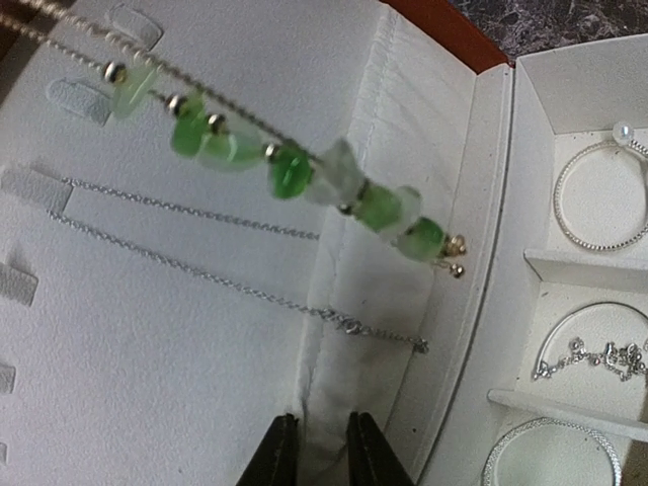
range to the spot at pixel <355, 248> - 11.2 centimetres
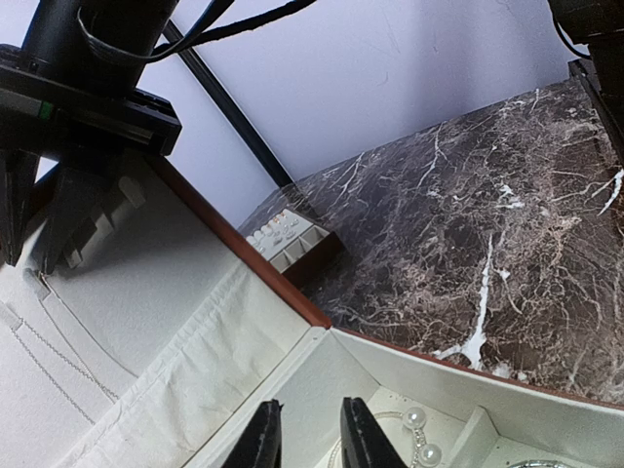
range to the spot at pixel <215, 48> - 72.9 centimetres
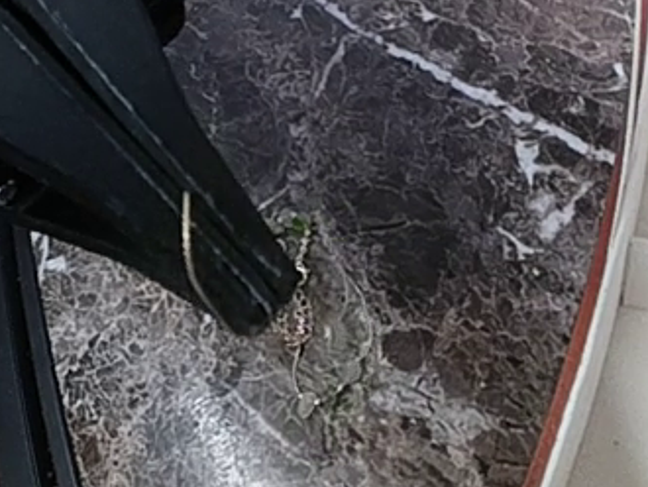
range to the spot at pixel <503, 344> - 20.6 centimetres
